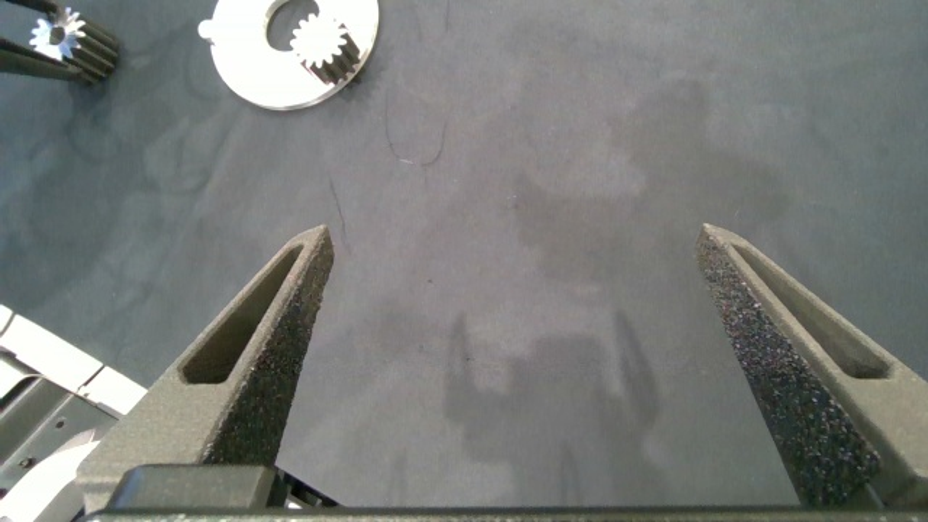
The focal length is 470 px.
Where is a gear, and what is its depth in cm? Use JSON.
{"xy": [324, 45], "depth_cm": 31.1}
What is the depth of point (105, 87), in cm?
38.7
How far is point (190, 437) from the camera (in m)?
0.067
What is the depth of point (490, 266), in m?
0.313
